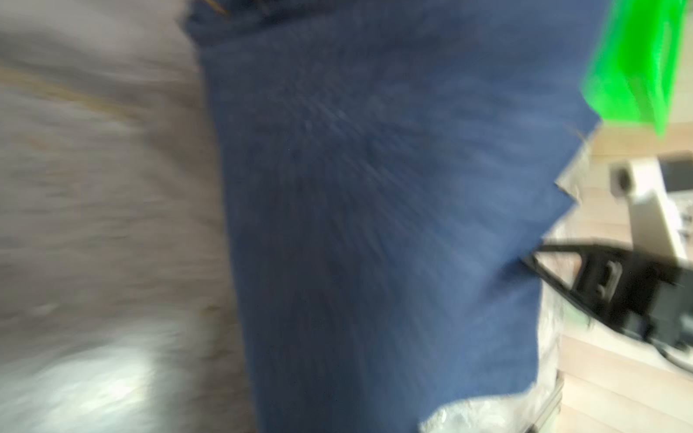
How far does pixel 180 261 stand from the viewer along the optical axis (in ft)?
0.383

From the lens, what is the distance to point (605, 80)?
1.239ft

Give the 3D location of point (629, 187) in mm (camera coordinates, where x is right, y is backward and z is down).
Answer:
(254, -264, -24)

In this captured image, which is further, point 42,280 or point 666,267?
point 666,267

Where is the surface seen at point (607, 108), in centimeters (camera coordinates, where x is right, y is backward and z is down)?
(42.7, -47.9, -16.5)

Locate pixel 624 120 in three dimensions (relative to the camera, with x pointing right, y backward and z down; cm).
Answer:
(48.1, -50.7, -15.6)

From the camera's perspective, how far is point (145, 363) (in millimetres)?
113

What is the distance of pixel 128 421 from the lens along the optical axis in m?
0.112

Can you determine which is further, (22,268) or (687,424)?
(687,424)

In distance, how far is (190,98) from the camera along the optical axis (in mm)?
109

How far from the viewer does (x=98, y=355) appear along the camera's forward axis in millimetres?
103

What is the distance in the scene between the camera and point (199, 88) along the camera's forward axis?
4.34 inches

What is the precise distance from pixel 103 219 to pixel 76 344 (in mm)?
40

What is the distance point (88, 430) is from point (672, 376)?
34.79 inches

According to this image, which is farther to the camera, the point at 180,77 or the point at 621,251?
the point at 621,251

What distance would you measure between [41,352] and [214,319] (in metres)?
0.053

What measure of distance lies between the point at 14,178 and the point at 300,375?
10.0cm

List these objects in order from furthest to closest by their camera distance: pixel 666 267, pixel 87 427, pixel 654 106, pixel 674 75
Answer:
pixel 674 75 > pixel 654 106 > pixel 666 267 > pixel 87 427

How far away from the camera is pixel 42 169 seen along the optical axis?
0.287 feet

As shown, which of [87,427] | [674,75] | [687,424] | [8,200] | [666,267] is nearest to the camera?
[8,200]

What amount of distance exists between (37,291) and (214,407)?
0.082 m

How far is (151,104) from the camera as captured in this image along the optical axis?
0.336ft

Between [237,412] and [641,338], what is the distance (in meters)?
0.294
